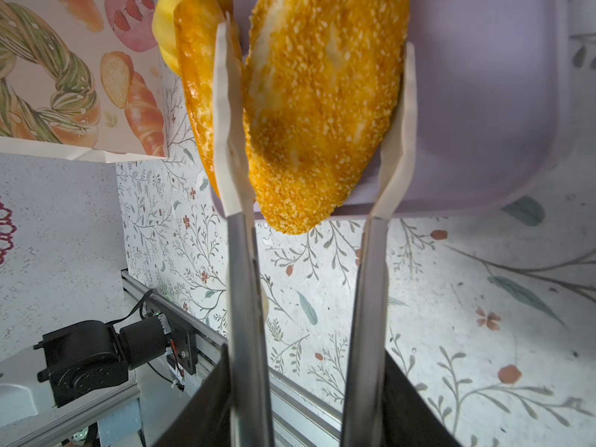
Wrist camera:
The separation between the fingertips and the seeded loaf near (320,116) measures 9.5 cm.
